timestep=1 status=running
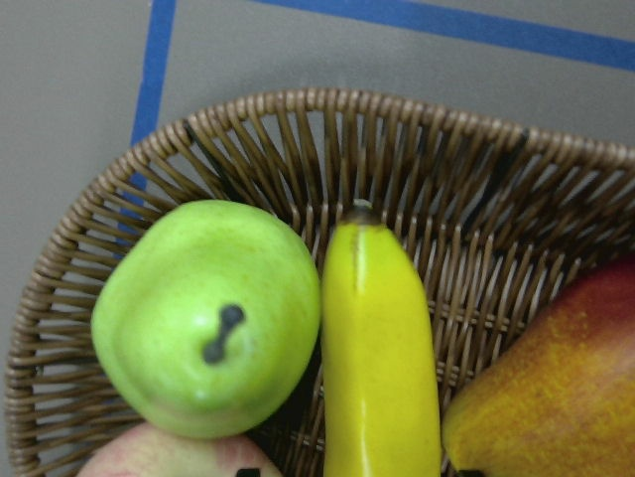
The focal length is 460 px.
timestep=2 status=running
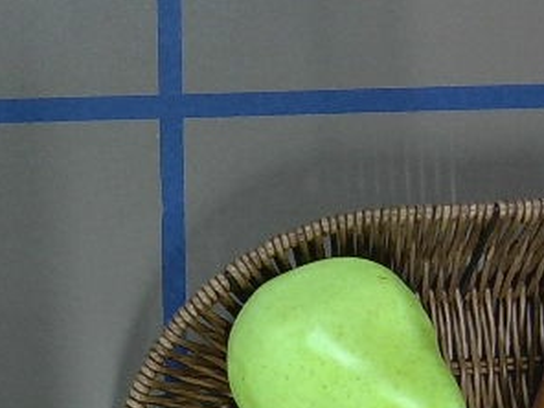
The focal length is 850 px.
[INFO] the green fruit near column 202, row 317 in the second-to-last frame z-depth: 12.4 centimeters
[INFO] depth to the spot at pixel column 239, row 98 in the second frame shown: 36.3 centimeters
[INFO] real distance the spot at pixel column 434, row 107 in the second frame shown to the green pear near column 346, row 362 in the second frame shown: 13.0 centimeters
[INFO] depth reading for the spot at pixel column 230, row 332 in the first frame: 12.5 centimeters
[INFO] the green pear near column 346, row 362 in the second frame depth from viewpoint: 29.3 centimeters
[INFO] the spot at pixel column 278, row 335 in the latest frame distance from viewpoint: 30.2 centimeters
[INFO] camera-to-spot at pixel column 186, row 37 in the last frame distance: 36.2 centimeters
